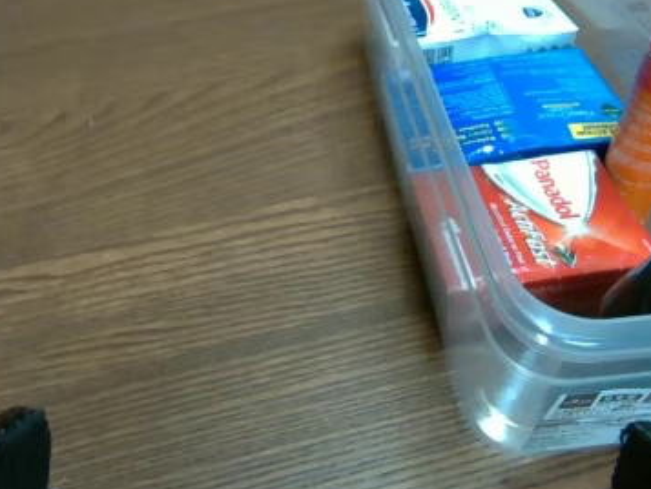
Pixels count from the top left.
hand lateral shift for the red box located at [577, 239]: right 10.0 cm
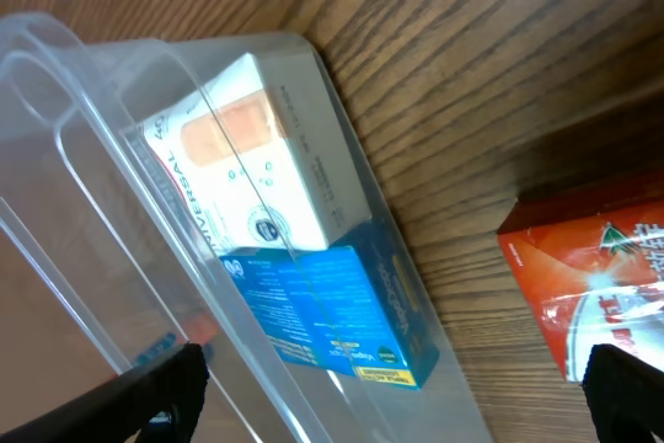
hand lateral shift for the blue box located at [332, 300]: left 2.7 cm
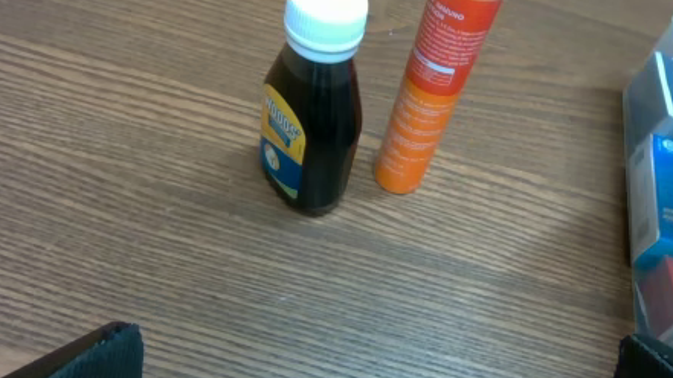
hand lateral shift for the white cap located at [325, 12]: left 1.7 cm
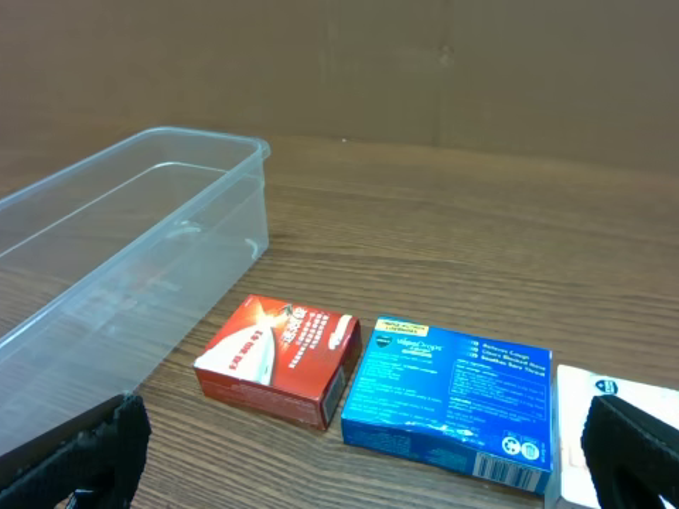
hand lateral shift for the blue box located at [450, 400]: right 5.0 cm
